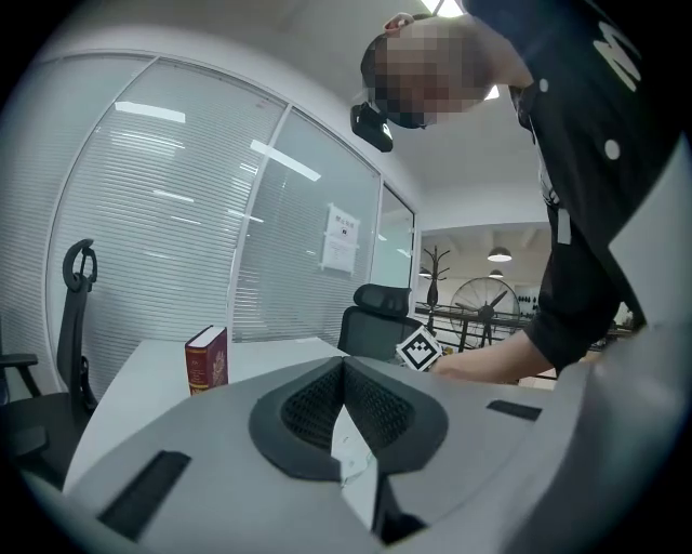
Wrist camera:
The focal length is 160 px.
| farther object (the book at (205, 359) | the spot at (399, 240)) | the spot at (399, 240) |
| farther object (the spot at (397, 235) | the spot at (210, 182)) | the spot at (397, 235) |
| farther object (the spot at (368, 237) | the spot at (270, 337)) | the spot at (368, 237) |
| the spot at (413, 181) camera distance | 1.9 m |
